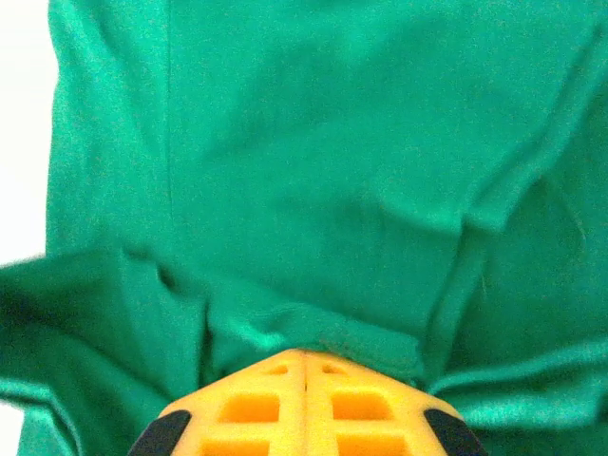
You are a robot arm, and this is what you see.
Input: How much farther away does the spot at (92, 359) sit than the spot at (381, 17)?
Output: approximately 2.3in
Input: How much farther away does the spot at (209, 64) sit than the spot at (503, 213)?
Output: approximately 1.7in
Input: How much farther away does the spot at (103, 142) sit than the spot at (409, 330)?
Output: approximately 2.5in
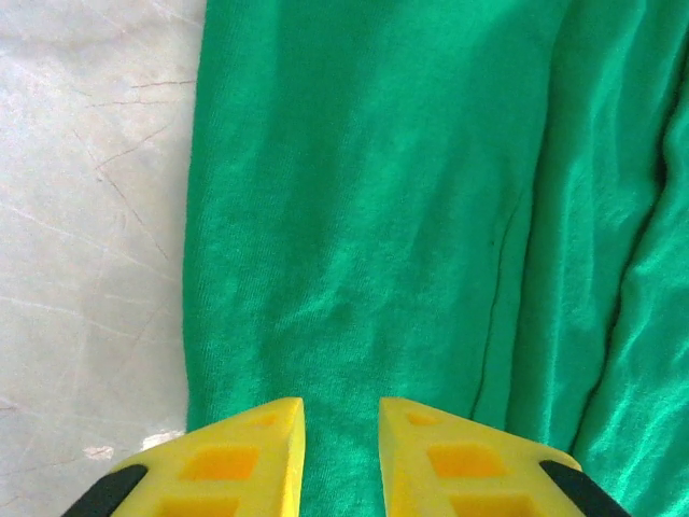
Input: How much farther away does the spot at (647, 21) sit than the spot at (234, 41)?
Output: approximately 1.7in
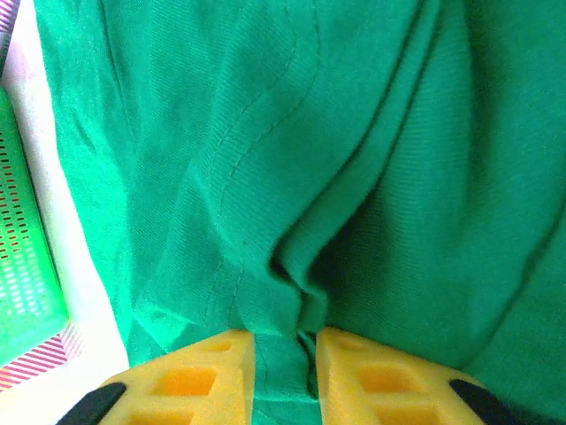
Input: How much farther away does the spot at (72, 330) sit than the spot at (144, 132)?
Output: approximately 13.0in
